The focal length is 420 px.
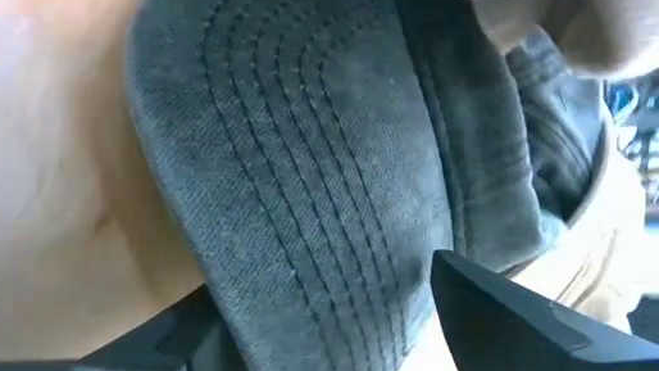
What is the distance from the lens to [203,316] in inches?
2.72

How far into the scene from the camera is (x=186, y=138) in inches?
2.92

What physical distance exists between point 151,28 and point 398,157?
62 millimetres

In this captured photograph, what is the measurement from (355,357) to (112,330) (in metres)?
0.058

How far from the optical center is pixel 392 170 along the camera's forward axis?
0.343ft

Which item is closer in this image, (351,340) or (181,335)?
(181,335)

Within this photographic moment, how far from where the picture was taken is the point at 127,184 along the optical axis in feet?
0.322

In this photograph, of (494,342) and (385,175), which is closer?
(494,342)

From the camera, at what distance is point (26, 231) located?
8.3 cm

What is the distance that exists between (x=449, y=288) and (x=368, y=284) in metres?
0.019

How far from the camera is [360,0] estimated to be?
0.103 m

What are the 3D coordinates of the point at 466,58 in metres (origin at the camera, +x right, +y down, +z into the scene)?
(0.039, -0.036, 0.121)

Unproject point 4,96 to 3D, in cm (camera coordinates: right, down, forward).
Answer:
(-6.3, -1.7, 8.0)

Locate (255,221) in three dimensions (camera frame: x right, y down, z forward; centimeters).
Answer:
(-1.4, 0.7, 8.0)

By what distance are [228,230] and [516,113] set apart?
0.312 ft

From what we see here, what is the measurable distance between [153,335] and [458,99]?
0.328 ft

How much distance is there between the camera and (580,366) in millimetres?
57

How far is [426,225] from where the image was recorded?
11.3 centimetres

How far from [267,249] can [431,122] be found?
2.49 inches

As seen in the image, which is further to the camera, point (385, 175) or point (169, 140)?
point (385, 175)

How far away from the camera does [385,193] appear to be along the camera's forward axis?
0.102 meters
